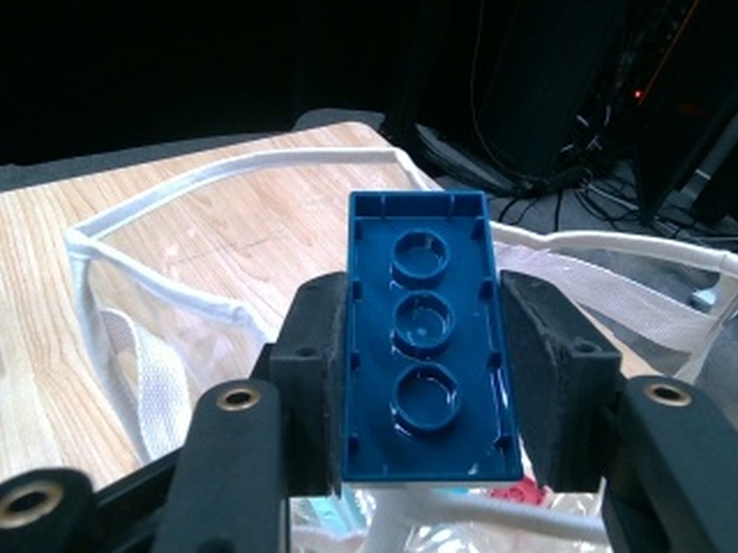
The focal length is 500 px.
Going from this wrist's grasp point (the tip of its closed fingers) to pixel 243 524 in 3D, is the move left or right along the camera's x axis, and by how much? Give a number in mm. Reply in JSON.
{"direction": "left", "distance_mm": 24}

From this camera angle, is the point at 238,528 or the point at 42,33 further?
the point at 42,33

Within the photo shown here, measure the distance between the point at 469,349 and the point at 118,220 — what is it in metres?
0.207

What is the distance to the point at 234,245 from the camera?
1.503 ft

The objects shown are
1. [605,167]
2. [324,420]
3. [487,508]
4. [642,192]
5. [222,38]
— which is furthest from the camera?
[605,167]

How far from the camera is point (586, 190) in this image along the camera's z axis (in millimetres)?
1804

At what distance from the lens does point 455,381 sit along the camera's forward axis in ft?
0.283

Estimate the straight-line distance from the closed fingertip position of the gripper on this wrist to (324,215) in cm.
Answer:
40.4

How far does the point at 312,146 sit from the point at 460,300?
1.746 feet

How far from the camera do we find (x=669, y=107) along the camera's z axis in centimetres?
167.0

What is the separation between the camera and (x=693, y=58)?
161.6 centimetres

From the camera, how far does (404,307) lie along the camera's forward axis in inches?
3.77

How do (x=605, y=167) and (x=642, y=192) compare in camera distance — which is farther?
(x=605, y=167)

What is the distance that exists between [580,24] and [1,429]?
150.7cm

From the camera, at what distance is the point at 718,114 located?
1302 millimetres

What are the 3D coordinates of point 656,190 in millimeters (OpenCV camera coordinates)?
(931, -280, 1592)

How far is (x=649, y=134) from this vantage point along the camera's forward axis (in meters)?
1.800

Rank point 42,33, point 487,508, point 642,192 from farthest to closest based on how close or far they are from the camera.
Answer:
point 642,192 > point 42,33 > point 487,508

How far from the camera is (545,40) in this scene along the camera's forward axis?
139.8 centimetres

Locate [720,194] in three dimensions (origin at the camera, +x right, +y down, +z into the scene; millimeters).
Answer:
(1255, -292, 1743)

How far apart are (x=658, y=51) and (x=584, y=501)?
1860mm

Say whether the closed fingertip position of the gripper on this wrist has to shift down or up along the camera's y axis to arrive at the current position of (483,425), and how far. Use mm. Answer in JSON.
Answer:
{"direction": "down", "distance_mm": 19}

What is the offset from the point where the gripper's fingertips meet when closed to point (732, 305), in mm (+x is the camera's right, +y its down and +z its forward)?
(156, 7, 113)

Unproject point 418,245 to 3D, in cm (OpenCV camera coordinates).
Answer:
(1.0, -0.6, 10.4)

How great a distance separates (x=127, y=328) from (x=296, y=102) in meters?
1.482

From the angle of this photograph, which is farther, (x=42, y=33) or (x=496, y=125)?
(x=496, y=125)

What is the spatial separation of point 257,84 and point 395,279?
1524 millimetres
